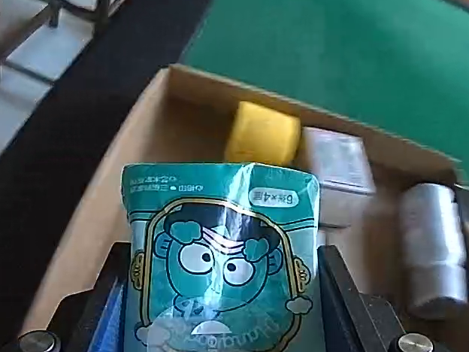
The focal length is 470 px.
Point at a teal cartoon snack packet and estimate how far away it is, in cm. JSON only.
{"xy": [222, 319], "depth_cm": 9.8}
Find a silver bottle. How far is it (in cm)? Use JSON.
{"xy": [432, 251], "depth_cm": 23.5}
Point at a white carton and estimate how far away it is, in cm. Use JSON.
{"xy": [338, 161], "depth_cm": 25.5}
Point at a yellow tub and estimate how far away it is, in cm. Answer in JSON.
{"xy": [263, 131], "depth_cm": 25.3}
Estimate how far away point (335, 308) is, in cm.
9.3
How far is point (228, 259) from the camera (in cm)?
10.7
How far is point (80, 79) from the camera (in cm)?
30.1
